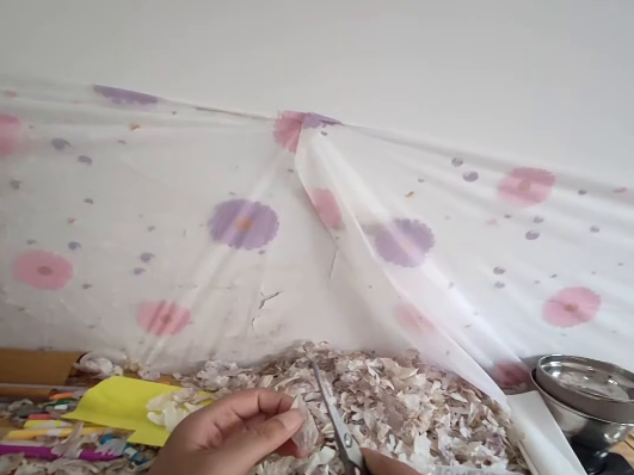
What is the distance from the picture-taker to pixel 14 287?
56.3 cm

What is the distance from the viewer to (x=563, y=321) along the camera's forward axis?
1.880ft

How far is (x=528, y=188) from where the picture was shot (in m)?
0.504

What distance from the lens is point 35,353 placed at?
56.7cm

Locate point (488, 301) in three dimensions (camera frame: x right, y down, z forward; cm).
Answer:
(26.9, 13.4, 56.0)

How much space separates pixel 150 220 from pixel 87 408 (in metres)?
0.326

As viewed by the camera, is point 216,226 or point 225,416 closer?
point 225,416

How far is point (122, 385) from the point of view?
51.3 centimetres

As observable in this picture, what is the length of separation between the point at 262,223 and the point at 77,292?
0.986 feet

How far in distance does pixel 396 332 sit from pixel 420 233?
0.211 meters

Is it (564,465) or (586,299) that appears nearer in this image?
(564,465)

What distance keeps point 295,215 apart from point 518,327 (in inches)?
16.86

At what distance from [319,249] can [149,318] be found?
289mm

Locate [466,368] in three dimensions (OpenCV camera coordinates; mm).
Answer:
(209, 241, 493)

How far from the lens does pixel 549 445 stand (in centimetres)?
45.5

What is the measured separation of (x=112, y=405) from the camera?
485 millimetres

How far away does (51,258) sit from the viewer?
540 mm

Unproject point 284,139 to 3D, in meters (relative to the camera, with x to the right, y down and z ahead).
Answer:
(-0.038, -0.162, 0.481)

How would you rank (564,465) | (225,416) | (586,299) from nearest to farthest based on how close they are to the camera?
(225,416) → (564,465) → (586,299)

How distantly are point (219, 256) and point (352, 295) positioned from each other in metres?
0.204

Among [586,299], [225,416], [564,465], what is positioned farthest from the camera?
[586,299]

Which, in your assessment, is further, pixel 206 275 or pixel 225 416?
pixel 206 275

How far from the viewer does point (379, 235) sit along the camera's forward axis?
513 mm
